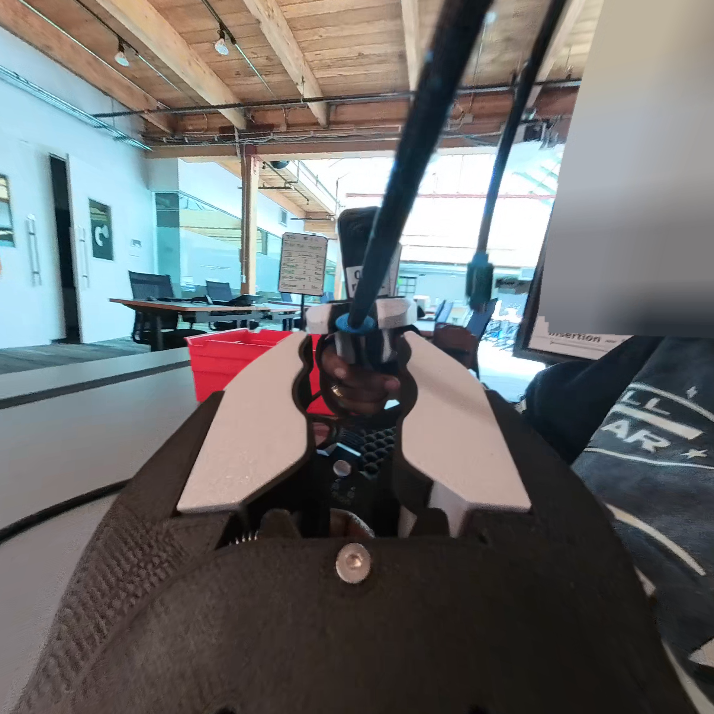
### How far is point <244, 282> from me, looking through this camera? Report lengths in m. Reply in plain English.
I'd estimate 4.81 m.

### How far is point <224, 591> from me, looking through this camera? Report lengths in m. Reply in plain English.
I'd estimate 0.05 m.

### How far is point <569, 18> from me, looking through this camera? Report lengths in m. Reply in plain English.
I'd estimate 2.33 m.

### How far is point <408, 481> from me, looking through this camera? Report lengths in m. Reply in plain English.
I'd estimate 0.07 m.

